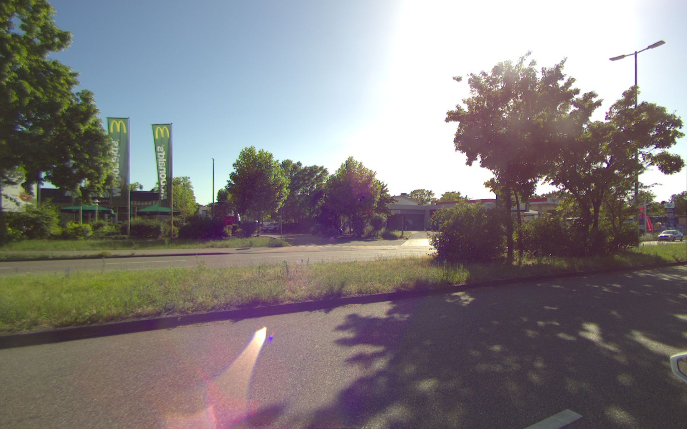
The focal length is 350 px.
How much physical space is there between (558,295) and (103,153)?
77.4ft

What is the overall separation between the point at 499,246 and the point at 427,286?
5216mm

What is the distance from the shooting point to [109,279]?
696cm

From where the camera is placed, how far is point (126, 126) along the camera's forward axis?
27546mm

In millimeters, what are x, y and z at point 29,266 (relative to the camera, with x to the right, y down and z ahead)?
(-12239, 1839, 13622)

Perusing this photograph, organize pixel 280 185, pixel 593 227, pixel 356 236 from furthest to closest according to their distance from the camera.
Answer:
pixel 356 236
pixel 280 185
pixel 593 227

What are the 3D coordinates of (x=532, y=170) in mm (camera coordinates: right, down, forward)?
(6912, -1654, 13022)

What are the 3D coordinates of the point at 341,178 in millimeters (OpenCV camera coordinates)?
(-524, -3918, 37584)

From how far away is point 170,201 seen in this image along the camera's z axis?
29.0 metres

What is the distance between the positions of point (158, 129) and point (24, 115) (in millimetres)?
8388

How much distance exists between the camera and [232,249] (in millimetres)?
21748

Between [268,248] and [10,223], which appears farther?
[10,223]

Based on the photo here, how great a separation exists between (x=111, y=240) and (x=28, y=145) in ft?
21.9

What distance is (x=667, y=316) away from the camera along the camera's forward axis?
5.70 m

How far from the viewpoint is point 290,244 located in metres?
25.2

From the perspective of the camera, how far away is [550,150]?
44.3 ft

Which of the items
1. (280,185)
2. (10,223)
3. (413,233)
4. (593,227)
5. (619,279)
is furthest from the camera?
(413,233)

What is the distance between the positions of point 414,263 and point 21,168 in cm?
2439

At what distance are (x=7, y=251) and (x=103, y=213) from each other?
2912 cm

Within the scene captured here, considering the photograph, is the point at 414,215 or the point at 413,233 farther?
the point at 414,215

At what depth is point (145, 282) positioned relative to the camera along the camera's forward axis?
6446 millimetres

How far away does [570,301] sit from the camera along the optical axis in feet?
21.8
